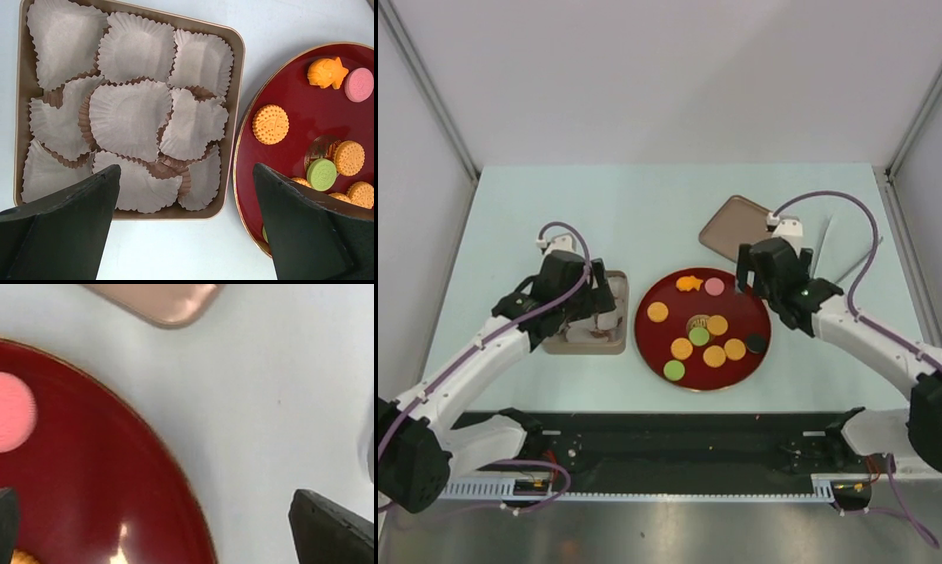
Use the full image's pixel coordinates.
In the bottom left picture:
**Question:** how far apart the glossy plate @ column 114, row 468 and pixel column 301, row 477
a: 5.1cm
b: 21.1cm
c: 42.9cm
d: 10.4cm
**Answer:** d

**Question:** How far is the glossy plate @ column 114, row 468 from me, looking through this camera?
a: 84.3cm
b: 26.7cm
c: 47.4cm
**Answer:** b

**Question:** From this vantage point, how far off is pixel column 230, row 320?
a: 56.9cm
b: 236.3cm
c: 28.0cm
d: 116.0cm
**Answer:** c

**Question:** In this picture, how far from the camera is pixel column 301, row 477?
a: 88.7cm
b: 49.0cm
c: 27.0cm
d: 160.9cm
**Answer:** c

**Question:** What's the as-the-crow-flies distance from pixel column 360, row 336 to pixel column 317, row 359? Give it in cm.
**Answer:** 2.8cm.

